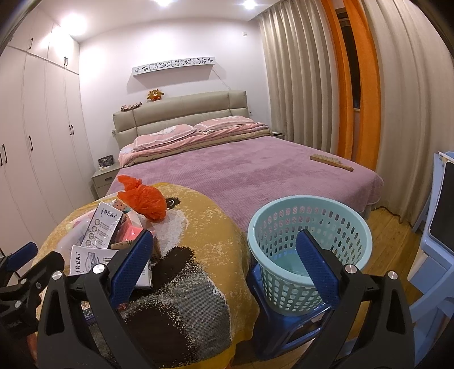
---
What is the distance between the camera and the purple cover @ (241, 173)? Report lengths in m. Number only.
1.06
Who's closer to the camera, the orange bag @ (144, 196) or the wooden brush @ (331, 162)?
orange bag
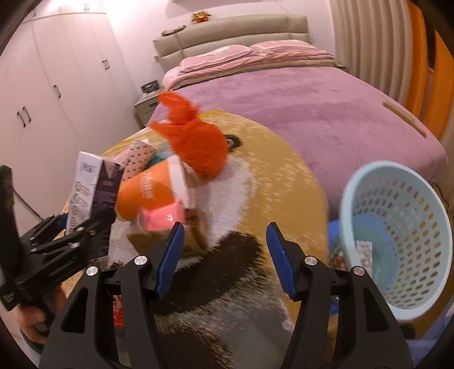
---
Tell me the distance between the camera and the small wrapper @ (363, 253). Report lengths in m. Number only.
0.28
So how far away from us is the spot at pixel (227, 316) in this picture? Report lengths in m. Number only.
0.14
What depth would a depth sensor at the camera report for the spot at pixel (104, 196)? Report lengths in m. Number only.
0.14
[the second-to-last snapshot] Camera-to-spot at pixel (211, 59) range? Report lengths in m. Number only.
2.10
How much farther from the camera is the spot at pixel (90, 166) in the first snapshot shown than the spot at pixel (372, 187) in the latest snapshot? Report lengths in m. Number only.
1.69
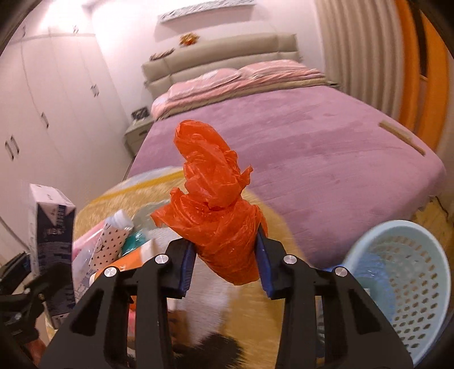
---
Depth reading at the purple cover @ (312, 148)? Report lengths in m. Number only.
0.66
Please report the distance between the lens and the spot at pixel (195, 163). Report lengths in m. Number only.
0.10
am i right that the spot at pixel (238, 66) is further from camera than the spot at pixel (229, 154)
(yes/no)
yes
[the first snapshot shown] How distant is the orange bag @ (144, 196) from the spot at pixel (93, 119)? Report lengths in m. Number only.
2.54
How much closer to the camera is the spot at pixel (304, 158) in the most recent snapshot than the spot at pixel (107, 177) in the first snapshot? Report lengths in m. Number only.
1.29
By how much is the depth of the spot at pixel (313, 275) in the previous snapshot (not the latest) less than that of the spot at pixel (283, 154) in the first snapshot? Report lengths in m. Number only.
1.26
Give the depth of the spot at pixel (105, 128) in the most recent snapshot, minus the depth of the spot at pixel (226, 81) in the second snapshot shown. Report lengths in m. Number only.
0.33
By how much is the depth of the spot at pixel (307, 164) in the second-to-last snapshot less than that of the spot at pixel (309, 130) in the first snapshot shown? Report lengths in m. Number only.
1.57
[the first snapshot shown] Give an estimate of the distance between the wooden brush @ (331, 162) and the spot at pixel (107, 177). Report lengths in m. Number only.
2.46
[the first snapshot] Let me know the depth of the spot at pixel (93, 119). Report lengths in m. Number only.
1.85
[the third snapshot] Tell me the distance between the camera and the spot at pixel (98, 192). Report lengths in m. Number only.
1.31
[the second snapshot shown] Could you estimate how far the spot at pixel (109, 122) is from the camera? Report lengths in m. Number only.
1.44
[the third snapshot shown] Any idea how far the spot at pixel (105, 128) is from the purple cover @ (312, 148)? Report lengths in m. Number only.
2.01
